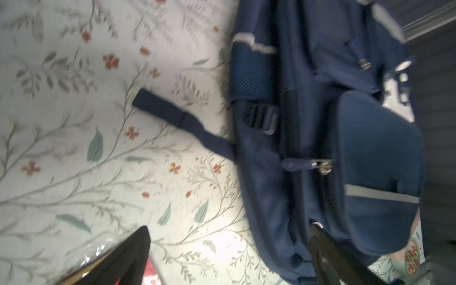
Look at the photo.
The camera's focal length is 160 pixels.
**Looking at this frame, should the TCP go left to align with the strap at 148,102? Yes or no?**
Yes

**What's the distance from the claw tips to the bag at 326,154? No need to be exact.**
5 inches

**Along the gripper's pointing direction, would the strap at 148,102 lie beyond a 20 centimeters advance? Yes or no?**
No

